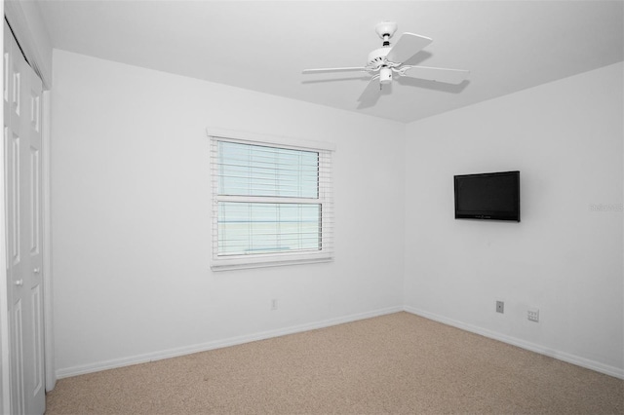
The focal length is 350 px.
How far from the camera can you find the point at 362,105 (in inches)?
156

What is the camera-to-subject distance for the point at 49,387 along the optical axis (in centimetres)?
251

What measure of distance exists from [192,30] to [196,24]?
95mm

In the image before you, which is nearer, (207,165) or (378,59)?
(378,59)

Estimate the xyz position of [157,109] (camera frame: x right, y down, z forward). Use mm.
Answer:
(-1387, -879, 3115)

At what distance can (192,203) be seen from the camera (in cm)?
327

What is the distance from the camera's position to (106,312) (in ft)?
9.52

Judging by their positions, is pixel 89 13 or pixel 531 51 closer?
pixel 89 13

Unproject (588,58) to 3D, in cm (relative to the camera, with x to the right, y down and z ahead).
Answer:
(222, -119, 279)

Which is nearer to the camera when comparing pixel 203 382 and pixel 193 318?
pixel 203 382

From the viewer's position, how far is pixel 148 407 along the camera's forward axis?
7.73 feet

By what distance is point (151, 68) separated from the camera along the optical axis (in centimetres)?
307

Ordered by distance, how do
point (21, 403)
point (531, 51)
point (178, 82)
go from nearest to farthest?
point (21, 403), point (531, 51), point (178, 82)

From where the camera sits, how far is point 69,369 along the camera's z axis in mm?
2760

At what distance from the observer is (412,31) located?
7.79ft

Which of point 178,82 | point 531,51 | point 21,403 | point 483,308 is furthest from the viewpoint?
point 483,308

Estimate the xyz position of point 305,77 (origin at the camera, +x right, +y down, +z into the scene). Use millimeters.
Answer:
(-59, -1218, 3250)

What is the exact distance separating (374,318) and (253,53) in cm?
334

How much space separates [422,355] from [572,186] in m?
2.06

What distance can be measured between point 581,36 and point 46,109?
12.6ft

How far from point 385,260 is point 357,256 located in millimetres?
477

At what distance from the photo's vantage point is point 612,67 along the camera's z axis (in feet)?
9.46

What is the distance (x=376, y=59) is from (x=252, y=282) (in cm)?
246
